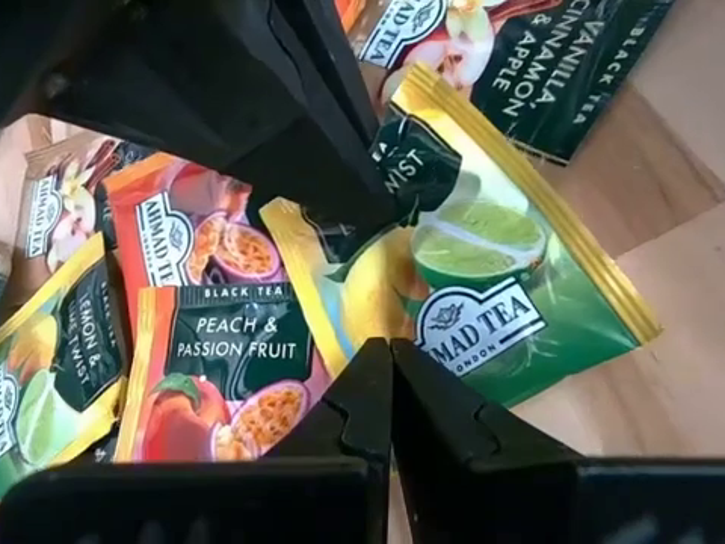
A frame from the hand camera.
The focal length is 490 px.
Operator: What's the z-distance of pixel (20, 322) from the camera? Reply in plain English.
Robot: The depth is 0.168 meters.
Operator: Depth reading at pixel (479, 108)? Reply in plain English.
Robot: Maybe 0.116 meters.
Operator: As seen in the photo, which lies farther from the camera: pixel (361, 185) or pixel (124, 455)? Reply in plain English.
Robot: I think pixel (124, 455).
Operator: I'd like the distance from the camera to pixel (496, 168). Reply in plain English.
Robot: 0.105 meters or so.
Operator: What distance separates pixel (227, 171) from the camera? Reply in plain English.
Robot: It's 0.104 meters away.
